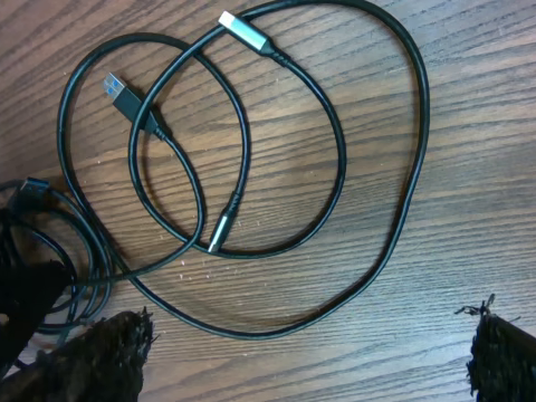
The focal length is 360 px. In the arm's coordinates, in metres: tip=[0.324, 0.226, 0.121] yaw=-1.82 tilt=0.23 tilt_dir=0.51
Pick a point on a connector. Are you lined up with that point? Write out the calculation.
Connector: pixel (128, 98)
Going straight down, the gripper lands at: (349, 202)
Offset right in the picture ≈ -0.136 m
Offset up in the picture ≈ 0.060 m
Picture right, in the arm's axes = (cos(yaw), sin(yaw)) = (cos(-1.82), sin(-1.82)) = (-0.247, -0.969)
Picture up, in the arm's axes = (-sin(yaw), cos(yaw)) = (0.969, -0.247)
Move = offset right * picture right + offset up * picture up = -0.136 * (-0.247, -0.969) + 0.060 * (0.969, -0.247) = (0.092, 0.117) m
New position = tip + move = (0.324, 0.226) + (0.092, 0.117) = (0.416, 0.343) m
Length of the move = sqrt(0.092^2 + 0.117^2) = 0.149 m
Lined up (within 0.02 m)? 0.149 >= 0.02, so no
